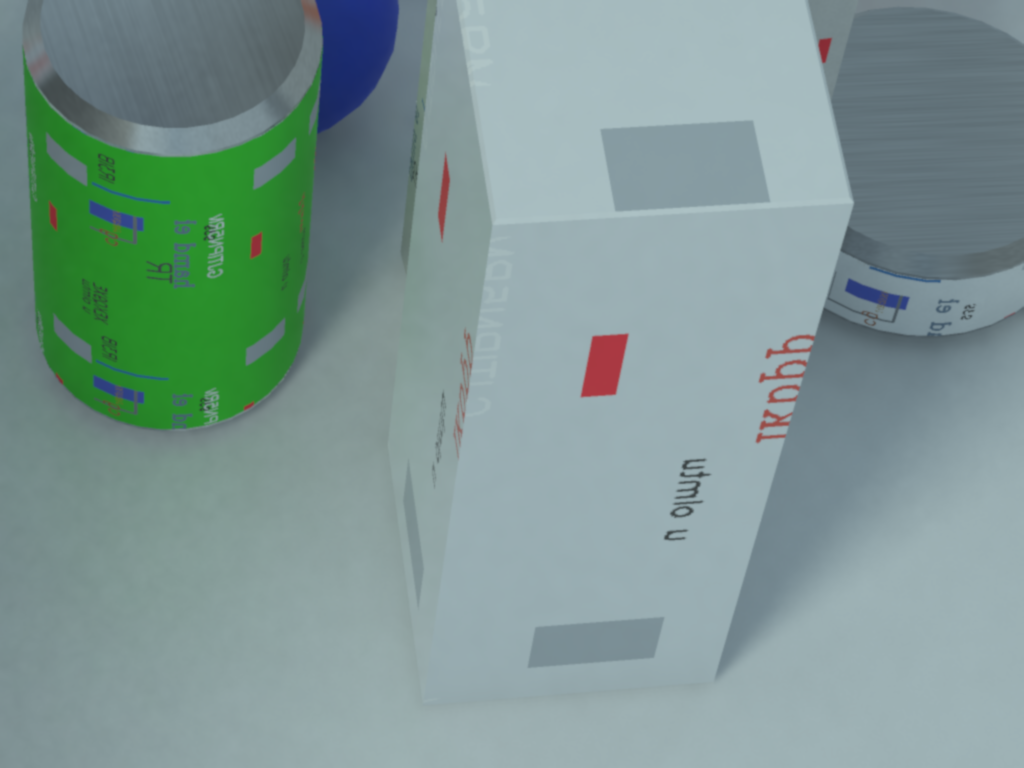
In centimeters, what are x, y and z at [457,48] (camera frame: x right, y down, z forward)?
(-1.1, -6.6, 68.5)

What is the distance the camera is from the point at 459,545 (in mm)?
756

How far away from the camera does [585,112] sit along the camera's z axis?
2.196 feet

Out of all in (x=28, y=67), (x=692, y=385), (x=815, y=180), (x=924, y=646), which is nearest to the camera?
(x=815, y=180)

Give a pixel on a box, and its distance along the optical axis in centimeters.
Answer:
(604, 331), 69.1 centimeters

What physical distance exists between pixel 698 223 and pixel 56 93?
167 millimetres

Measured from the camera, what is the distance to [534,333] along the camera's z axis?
2.257 feet

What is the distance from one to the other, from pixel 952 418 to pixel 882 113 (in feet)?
0.26

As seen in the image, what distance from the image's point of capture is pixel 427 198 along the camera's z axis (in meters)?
0.75

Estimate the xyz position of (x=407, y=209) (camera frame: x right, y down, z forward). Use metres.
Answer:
(-0.026, -0.043, 0.868)

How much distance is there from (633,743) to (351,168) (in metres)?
0.18

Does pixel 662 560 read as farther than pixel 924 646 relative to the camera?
No

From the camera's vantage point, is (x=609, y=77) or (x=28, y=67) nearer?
(x=609, y=77)

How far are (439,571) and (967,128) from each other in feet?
0.66

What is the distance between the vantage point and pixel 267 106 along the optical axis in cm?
75.9

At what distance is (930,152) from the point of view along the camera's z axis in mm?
876

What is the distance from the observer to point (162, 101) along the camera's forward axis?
0.76 metres

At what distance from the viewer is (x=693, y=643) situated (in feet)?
2.66
